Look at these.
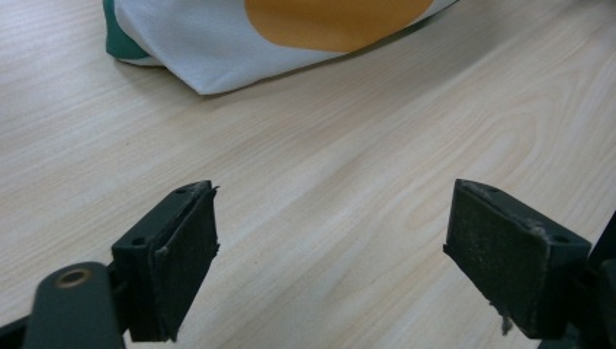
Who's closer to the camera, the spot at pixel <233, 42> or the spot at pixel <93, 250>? the spot at pixel <93, 250>
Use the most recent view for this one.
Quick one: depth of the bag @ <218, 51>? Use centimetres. approx. 15.4 cm
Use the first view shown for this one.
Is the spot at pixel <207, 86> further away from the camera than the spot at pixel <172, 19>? yes
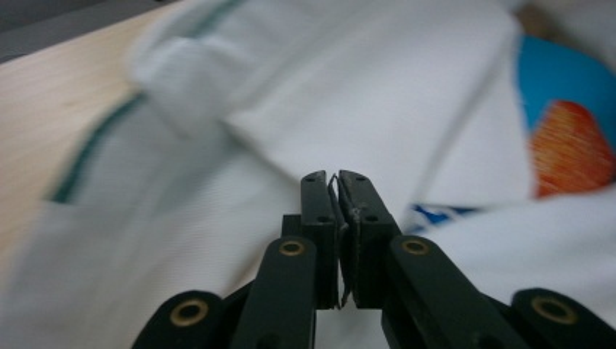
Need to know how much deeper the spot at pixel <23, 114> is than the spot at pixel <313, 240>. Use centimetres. approx. 18.5 cm
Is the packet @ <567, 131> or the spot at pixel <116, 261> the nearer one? the packet @ <567, 131>
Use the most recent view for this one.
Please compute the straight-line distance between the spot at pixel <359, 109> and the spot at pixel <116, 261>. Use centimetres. approx. 17.4 cm
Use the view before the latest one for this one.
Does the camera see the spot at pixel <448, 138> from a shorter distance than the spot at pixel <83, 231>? no
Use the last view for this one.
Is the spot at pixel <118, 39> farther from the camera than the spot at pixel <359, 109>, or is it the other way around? the spot at pixel <118, 39>
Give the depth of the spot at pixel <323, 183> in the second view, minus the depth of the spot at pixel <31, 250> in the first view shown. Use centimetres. -2.2 cm
